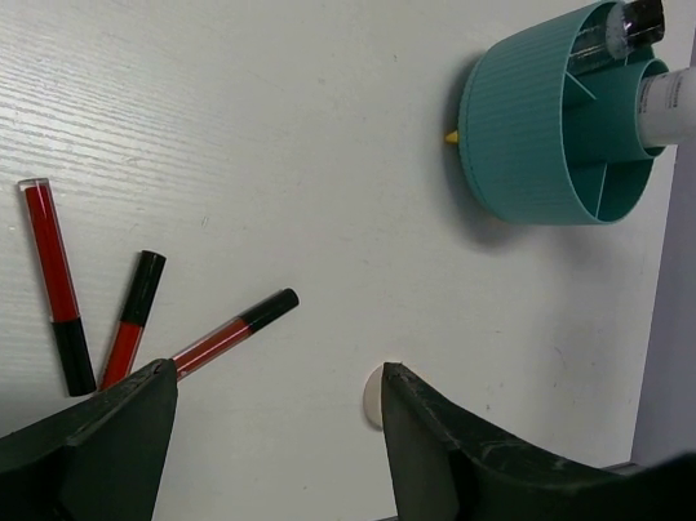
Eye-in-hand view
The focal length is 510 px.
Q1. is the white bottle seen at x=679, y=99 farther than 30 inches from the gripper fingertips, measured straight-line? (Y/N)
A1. N

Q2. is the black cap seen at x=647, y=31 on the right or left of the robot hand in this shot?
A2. Right

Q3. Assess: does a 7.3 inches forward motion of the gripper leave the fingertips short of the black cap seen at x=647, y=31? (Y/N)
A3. Y

